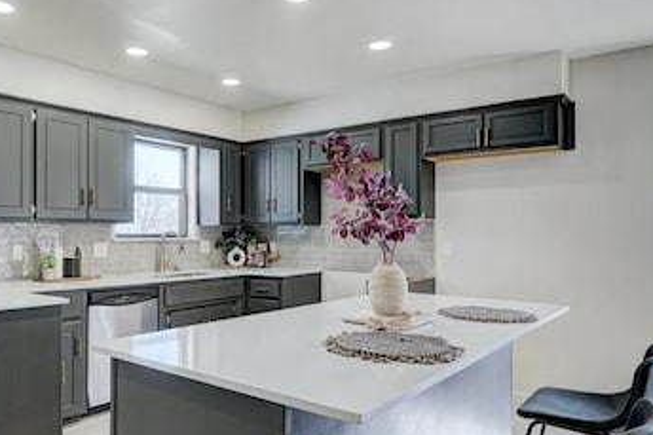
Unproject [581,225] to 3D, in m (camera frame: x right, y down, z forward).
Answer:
(1.77, 0.06, 4.23)

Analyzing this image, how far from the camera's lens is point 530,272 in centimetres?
439

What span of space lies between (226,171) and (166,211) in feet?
2.35

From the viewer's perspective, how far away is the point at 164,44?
142 inches

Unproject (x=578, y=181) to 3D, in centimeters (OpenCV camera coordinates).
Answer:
(175, -25, 426)

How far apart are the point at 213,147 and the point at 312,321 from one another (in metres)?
3.31

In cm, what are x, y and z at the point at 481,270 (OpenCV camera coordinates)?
(119, 43, 460)

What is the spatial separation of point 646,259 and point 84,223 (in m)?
4.01

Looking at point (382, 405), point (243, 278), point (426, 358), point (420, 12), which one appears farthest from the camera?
point (243, 278)

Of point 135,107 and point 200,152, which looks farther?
point 200,152

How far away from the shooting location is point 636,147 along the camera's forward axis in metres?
4.09

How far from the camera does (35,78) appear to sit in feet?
12.0

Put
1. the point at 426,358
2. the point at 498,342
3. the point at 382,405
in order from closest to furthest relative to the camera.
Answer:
the point at 382,405 → the point at 426,358 → the point at 498,342

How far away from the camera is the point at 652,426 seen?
1.39 meters

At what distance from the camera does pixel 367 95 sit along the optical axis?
4868 mm

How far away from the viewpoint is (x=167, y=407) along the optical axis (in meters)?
1.50

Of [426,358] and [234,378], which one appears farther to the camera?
[426,358]

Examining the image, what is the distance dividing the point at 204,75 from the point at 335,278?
2128mm

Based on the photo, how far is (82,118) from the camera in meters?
3.94

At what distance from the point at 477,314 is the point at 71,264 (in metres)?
2.92

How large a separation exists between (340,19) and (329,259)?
8.46 ft

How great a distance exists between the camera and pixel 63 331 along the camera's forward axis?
10.9 ft

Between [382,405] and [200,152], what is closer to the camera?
[382,405]
